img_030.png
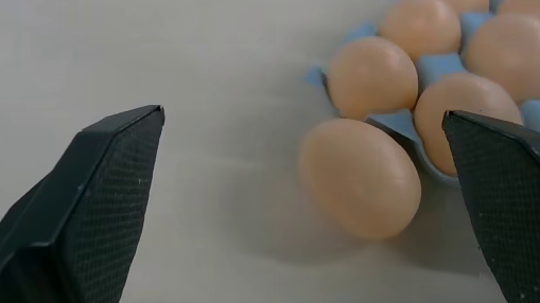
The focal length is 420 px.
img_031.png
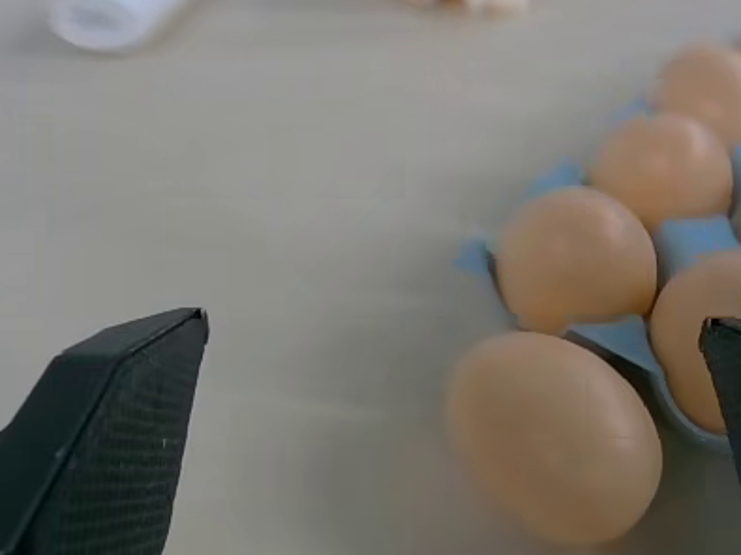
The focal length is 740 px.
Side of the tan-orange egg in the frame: right.
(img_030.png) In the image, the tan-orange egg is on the right.
